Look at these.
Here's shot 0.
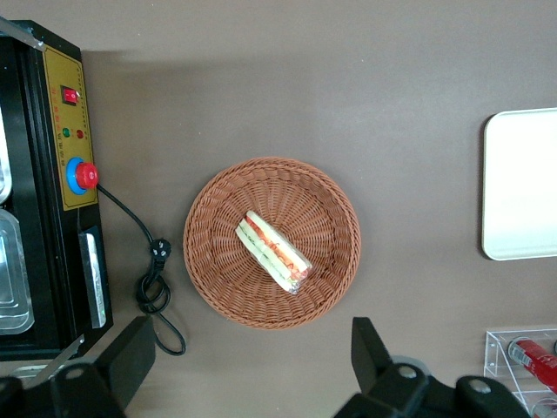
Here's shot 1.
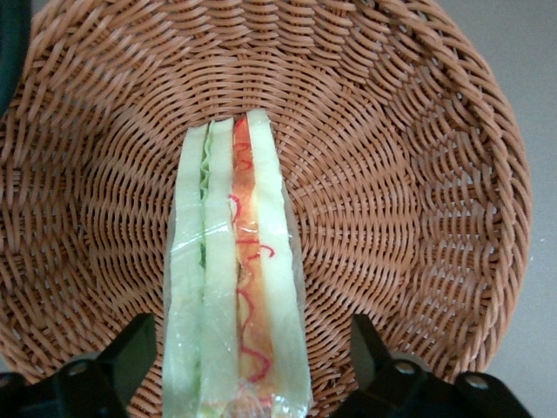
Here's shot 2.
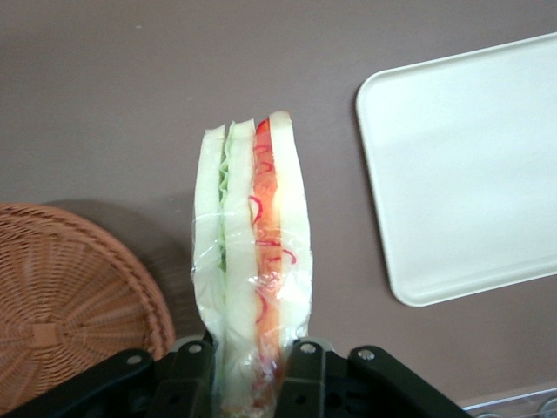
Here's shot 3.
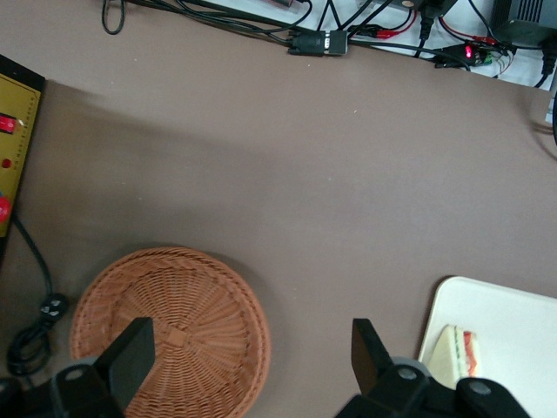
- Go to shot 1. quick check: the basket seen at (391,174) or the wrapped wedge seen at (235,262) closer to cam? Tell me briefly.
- The closer one is the wrapped wedge.
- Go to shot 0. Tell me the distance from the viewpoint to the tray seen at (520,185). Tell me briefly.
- Approximately 0.600 meters.
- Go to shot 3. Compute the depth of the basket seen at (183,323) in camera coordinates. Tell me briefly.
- Around 0.524 meters.
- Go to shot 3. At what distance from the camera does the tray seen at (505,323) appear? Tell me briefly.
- 0.538 meters, roughly.
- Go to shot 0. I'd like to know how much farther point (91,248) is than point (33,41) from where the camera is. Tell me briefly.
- Close to 0.074 meters.
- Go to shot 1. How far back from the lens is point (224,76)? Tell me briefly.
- Looks like 0.201 meters.
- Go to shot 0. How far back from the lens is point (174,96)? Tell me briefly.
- Roughly 0.570 meters.
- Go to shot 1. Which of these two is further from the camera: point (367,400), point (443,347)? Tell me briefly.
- That's point (443,347).
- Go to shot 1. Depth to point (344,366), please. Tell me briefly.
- Approximately 0.225 meters.
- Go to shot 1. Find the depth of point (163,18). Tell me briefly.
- 0.179 meters, roughly.
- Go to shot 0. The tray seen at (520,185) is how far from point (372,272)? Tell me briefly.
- Around 0.304 meters, point to point.
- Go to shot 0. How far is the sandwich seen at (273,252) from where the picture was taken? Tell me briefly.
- Around 0.518 meters.
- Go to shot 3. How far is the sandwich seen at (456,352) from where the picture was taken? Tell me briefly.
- I'd say 0.509 meters.
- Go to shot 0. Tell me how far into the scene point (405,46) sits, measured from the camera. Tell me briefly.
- It's 0.563 meters away.
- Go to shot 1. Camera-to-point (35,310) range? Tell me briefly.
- I'd say 0.194 meters.
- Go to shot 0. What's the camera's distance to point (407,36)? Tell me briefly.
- About 0.560 meters.
